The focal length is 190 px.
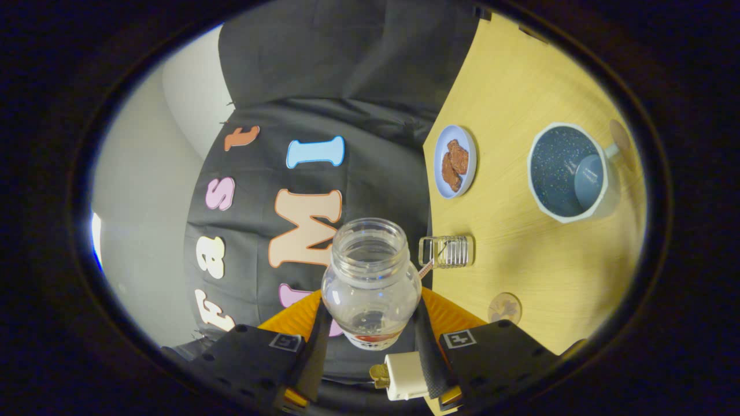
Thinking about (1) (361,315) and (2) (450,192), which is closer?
(1) (361,315)

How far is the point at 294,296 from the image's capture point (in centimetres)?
64.4

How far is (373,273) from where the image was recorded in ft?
0.286

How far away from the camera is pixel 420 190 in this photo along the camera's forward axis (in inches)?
29.39

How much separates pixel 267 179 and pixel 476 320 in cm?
93.6

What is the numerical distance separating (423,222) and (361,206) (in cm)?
25.5

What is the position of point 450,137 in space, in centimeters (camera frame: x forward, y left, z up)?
(43.6, -19.7, 23.8)

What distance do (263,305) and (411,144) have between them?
1.069 m

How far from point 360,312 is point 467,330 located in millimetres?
61

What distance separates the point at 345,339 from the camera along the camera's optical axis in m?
0.596

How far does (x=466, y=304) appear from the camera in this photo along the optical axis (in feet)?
1.076

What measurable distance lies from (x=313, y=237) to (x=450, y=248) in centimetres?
53.0

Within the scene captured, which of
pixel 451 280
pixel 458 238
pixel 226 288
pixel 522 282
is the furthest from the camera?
pixel 226 288

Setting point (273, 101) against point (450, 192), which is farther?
point (273, 101)

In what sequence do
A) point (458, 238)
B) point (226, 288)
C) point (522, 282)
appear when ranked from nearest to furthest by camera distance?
point (522, 282)
point (458, 238)
point (226, 288)

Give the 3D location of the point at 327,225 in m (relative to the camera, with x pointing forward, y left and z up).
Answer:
(0.719, 0.187, -0.043)

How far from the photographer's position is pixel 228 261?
2.194 feet

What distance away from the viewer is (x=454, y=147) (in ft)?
1.389

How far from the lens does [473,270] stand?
0.332 m

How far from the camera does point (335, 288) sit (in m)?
0.099

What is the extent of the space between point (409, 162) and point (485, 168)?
480mm

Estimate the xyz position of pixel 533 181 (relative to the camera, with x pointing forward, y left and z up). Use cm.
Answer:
(19.0, -21.9, 5.4)

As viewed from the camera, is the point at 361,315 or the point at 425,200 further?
the point at 425,200
